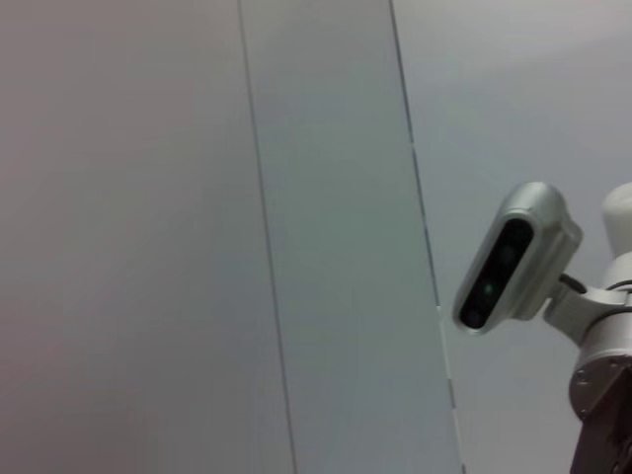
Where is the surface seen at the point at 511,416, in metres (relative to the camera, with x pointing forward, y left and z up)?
(0.866, -0.288, -0.252)

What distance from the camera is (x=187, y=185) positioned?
56.4 centimetres

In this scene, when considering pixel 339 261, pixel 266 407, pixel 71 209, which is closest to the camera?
pixel 71 209

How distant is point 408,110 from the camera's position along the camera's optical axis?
0.946m

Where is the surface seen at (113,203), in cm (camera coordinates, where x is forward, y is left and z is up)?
(49.6, 16.1, 2.9)

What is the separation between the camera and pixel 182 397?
0.518 meters

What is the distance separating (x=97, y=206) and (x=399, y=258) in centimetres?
48.6

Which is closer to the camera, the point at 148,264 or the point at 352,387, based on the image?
the point at 148,264

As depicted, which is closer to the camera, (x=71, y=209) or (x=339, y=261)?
(x=71, y=209)

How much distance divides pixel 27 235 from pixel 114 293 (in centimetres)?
8.1

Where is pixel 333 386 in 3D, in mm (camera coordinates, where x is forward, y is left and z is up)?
(693, -27, -169)

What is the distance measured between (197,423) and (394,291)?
0.389m

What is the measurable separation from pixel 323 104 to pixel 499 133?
0.273 metres

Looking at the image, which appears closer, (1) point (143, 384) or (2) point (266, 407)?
(1) point (143, 384)

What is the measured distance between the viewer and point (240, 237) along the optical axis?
0.610 metres

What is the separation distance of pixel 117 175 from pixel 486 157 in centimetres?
56.5

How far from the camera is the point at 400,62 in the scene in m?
0.952

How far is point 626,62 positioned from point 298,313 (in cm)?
53.8

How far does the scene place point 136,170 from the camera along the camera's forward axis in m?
0.521

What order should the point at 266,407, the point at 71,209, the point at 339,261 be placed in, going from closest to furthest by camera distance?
the point at 71,209
the point at 266,407
the point at 339,261

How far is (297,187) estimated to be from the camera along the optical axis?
704 millimetres

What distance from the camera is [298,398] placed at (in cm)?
64.2

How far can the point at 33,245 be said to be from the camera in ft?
1.428
